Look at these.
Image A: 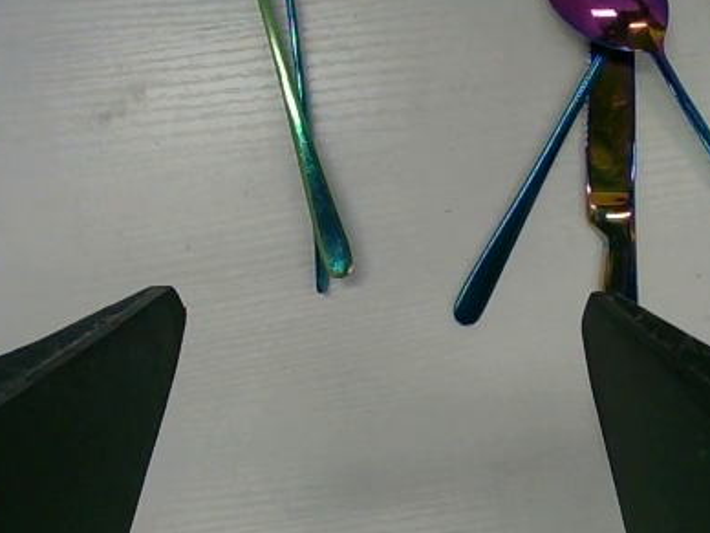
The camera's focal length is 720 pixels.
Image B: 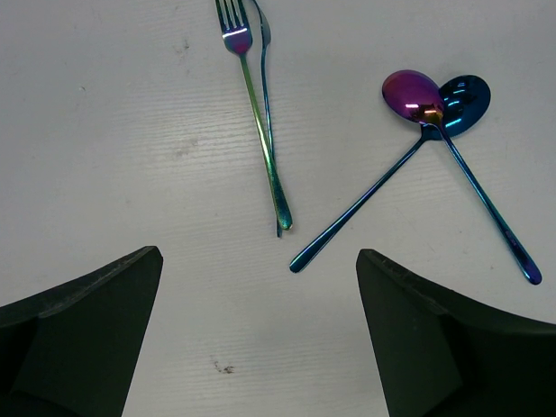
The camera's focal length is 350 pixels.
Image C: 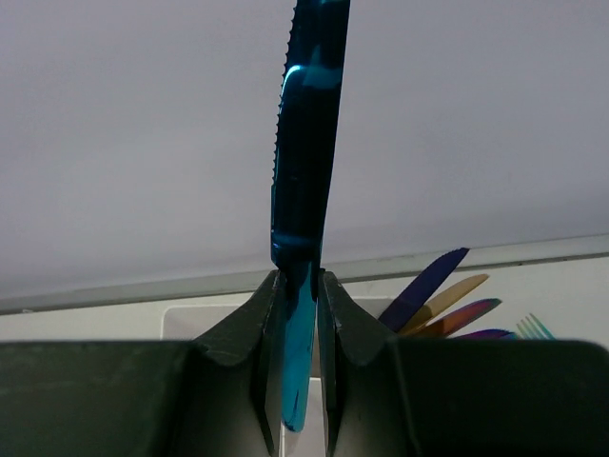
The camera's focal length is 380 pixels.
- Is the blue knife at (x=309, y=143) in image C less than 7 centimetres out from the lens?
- No
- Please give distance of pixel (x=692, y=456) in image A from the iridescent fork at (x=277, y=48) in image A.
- Roughly 23 centimetres
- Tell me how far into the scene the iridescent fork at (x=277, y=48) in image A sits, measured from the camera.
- Roughly 28 centimetres
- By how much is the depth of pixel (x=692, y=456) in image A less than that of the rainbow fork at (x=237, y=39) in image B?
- 20 centimetres
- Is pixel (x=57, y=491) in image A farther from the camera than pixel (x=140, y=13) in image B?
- No
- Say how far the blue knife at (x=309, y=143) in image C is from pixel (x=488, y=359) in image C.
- Roughly 9 centimetres
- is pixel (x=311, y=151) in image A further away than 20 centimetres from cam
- Yes
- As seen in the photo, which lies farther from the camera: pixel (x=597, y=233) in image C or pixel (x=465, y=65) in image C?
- Pixel (x=597, y=233) in image C
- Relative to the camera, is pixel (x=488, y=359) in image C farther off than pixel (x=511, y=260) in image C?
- No
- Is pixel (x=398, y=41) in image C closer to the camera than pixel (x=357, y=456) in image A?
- Yes
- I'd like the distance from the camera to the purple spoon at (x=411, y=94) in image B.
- Roughly 28 centimetres
